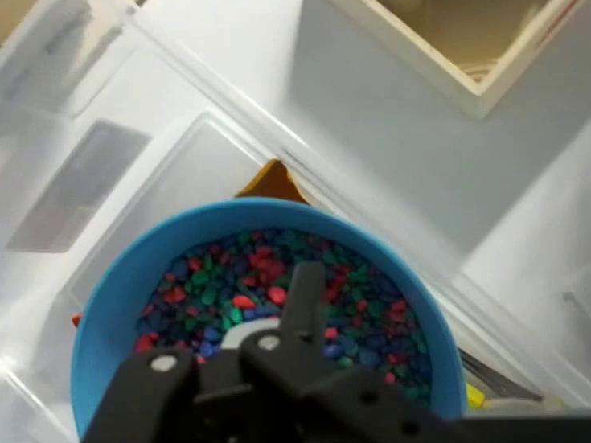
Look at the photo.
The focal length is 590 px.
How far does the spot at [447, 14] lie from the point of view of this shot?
32.1 cm
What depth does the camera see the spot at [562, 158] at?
30.4 cm
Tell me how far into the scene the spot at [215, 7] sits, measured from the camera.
36.4 cm
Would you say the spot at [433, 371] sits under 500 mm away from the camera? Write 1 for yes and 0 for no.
1
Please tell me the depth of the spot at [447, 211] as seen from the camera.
32.2 cm
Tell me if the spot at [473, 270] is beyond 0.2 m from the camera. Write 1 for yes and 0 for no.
1
